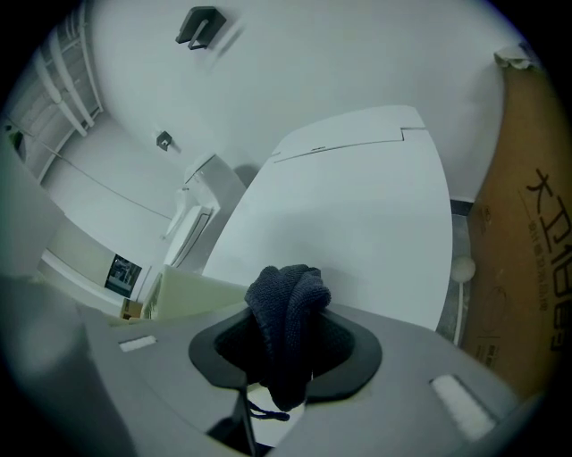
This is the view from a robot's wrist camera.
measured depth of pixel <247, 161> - 84.4 centimeters
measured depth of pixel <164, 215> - 176.8 centimeters
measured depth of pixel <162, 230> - 178.9 centimeters
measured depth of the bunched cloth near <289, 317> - 7.8 centimeters
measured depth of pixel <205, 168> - 61.5 centimeters
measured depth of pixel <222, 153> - 86.7 centimeters
